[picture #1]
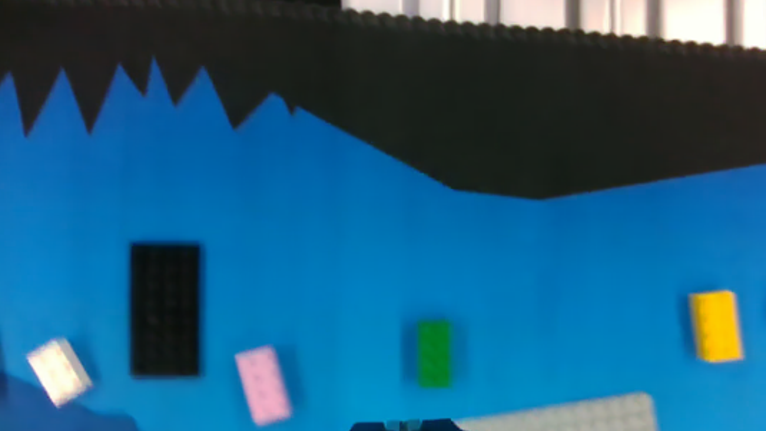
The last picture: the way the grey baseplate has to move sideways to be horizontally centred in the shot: left.
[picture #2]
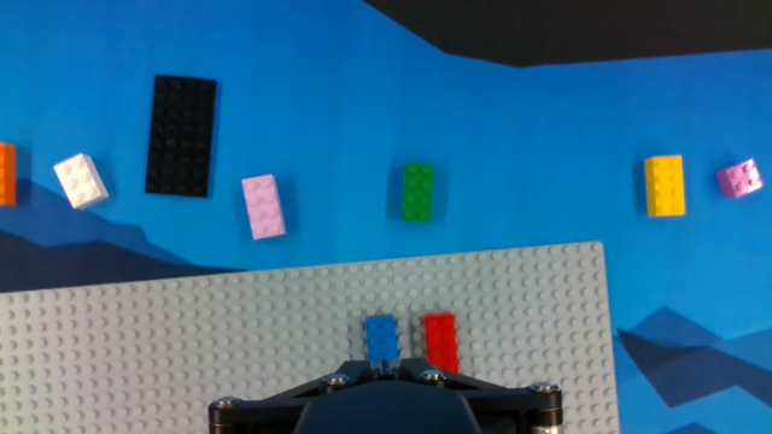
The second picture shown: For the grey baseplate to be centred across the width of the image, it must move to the right.
